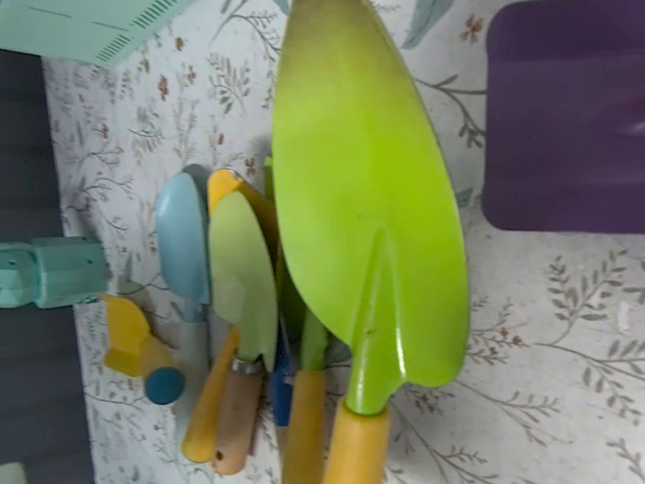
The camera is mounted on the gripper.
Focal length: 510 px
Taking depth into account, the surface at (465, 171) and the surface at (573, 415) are 0.105 m apart.
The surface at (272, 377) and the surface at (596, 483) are 0.197 m apart.
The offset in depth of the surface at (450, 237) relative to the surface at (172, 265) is -0.286 m.
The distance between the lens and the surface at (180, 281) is 0.419 m.
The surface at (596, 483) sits 0.173 m from the camera.
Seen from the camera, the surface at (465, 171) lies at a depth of 0.217 m.
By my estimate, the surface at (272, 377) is 0.318 m from the camera.
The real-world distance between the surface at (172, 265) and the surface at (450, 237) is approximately 0.320 m.
